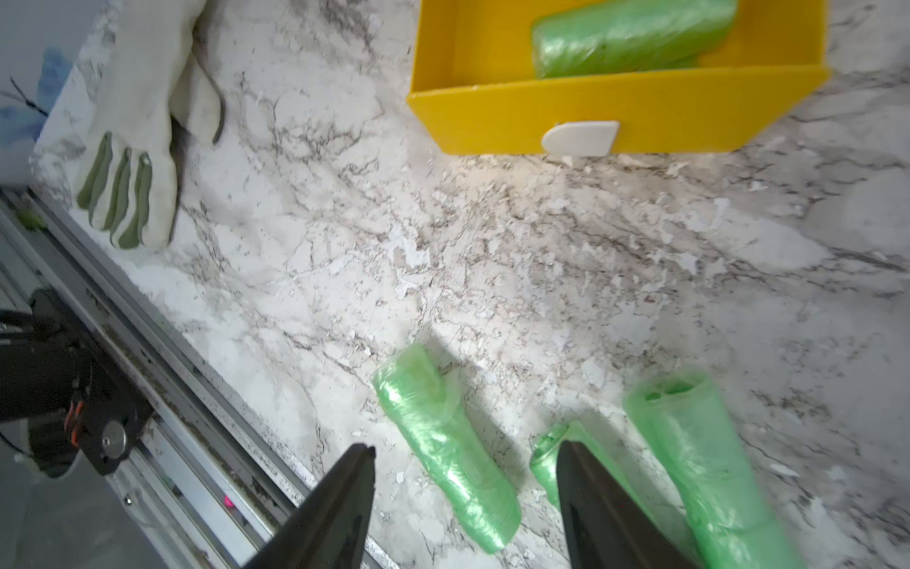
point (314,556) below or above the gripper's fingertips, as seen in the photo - below
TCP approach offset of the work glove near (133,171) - 26 cm
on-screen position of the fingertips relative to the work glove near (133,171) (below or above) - below
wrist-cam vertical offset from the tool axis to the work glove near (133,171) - up 4 cm
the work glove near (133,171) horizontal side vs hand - left
